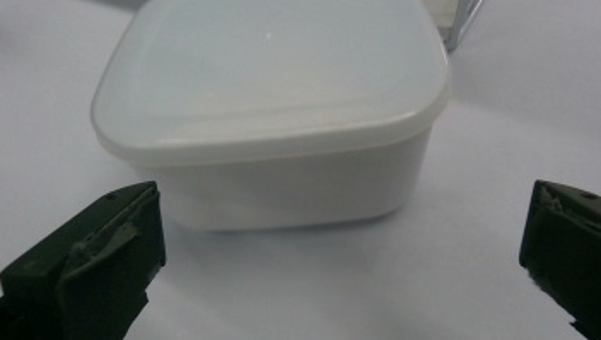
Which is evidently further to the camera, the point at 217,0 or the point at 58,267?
the point at 217,0

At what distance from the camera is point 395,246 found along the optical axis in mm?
156

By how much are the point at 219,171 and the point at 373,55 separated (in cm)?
6.9

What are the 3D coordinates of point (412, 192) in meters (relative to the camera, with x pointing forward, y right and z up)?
(0.168, 0.051, -0.010)

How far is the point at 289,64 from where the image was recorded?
0.135 meters

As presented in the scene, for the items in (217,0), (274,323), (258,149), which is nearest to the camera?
(258,149)

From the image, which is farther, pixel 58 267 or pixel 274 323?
pixel 274 323

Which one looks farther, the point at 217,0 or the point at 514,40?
the point at 514,40

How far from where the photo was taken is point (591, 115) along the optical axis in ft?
0.623

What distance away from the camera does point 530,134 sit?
186 mm

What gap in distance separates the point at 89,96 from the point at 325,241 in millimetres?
188

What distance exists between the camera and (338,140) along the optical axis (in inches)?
4.59

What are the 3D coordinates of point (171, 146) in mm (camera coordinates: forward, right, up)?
(119, -41, 8)

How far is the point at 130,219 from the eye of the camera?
7.6 centimetres

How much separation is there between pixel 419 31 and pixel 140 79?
0.105m

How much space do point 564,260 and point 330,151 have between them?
0.222ft

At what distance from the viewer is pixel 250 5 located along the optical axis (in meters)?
0.162

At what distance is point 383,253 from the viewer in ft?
0.509

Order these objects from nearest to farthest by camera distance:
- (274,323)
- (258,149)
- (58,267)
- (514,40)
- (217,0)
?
(58,267), (258,149), (274,323), (217,0), (514,40)

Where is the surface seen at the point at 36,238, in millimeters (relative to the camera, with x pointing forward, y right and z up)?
(178, -126, -33)

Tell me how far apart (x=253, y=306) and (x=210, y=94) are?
8.3cm

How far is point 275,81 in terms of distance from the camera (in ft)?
0.426

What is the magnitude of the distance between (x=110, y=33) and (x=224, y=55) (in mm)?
204
